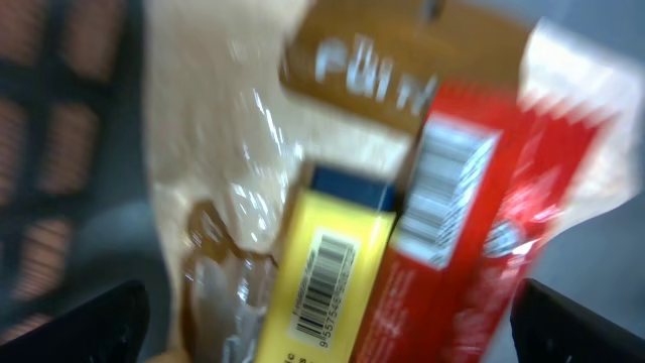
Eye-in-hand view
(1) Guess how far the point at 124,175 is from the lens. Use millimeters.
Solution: 119 millimeters
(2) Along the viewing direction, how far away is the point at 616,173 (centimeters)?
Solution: 11.9 centimeters
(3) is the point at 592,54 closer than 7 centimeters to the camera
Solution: no
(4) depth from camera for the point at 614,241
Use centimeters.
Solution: 12.5 centimeters
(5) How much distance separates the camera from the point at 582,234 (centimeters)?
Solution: 12.5 centimeters
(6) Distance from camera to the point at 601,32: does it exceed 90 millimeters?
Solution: yes
